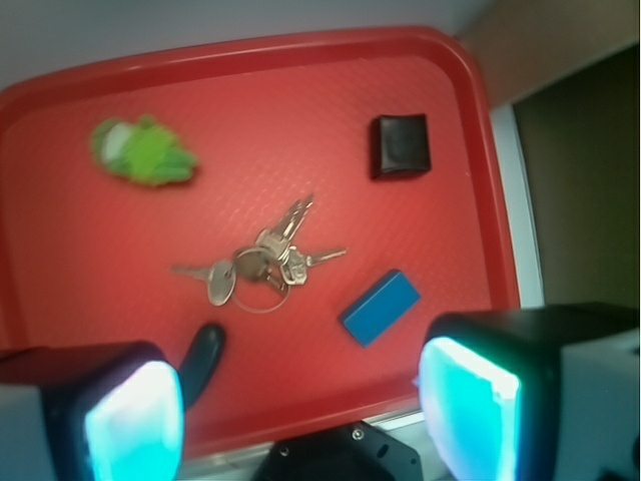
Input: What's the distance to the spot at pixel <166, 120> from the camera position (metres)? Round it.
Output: Along the camera's viewing axis, the spot at pixel <166, 120> is 0.26 m out.
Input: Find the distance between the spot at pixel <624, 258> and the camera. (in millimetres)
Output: The estimated depth of the spot at pixel <624, 258> from the camera is 218 mm.
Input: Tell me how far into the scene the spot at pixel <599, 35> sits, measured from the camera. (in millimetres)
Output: The estimated depth of the spot at pixel <599, 35> from the camera is 164 mm.
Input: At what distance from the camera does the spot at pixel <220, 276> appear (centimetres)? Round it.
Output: The camera sees the spot at pixel <220, 276> at a depth of 25 cm.
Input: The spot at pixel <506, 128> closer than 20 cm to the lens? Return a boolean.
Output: false
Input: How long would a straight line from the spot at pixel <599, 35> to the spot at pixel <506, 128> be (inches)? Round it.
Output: As the crow flies, the spot at pixel <599, 35> to the spot at pixel <506, 128> is 5 in.
